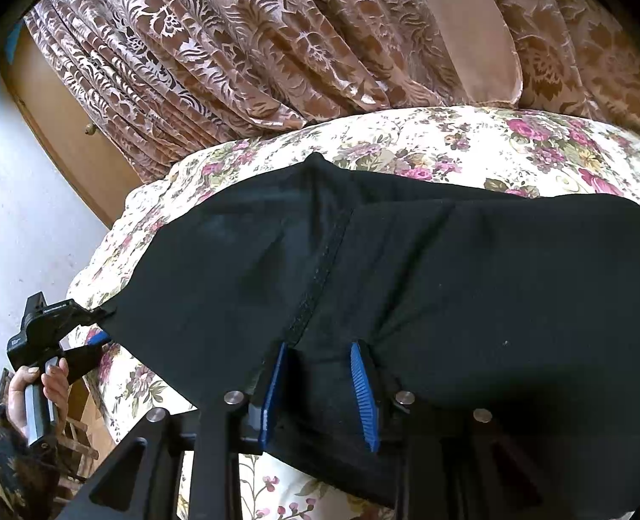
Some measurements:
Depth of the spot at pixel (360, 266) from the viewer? 0.154 m.
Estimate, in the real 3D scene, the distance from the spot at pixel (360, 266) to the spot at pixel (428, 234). 0.045 m.
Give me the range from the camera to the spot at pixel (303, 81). 0.424 m.
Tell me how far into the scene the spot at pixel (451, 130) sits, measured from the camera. 0.283 m.
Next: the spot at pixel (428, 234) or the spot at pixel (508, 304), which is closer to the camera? The spot at pixel (508, 304).
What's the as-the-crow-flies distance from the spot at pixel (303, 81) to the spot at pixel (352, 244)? 0.429 m.
